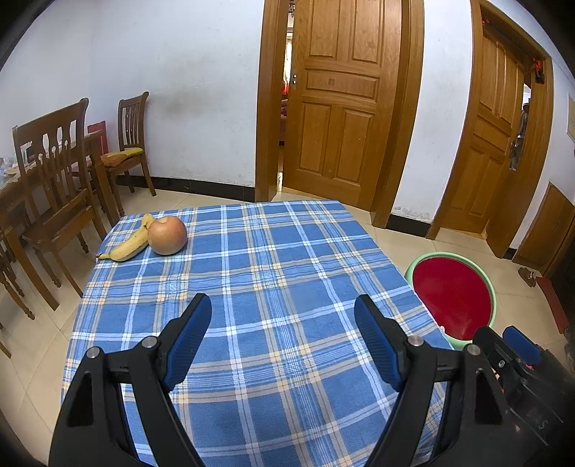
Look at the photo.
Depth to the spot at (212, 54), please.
102.0 centimetres
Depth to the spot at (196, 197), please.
169.0 centimetres
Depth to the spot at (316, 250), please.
39.5 centimetres
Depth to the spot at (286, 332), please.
26.2 centimetres
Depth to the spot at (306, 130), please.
154.6 centimetres
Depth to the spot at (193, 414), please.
16.2 centimetres
